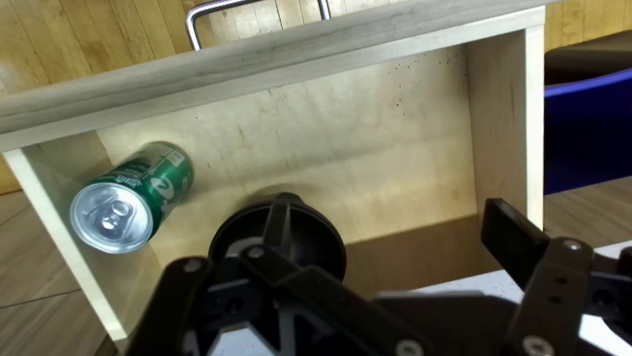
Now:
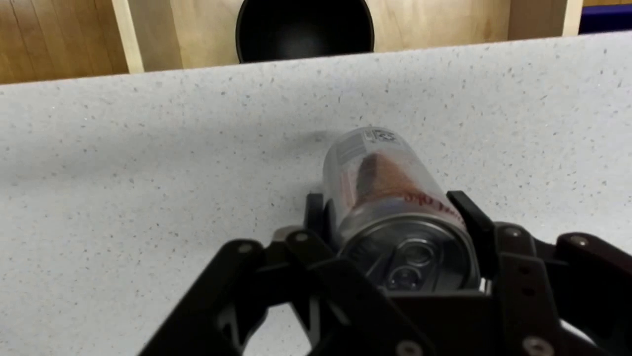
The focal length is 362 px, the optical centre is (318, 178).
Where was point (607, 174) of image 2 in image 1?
out of view
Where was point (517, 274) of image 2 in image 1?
on the gripper
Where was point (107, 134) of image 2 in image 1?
out of view
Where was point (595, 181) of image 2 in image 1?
out of view
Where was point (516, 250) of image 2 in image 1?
on the gripper
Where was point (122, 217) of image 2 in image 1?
out of view
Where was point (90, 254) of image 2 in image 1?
out of view
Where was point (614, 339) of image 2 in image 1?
on the gripper
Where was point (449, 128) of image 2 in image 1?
out of view
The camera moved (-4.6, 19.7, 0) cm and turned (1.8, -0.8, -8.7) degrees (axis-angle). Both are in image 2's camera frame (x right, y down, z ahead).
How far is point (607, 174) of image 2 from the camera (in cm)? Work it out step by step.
Match in image 1: out of view, so can't triangulate
Estimated depth ≈ 26.6 cm
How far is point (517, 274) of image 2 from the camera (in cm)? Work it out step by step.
Match in image 1: it moves with the camera, so can't triangulate
Estimated depth ≈ 9.6 cm
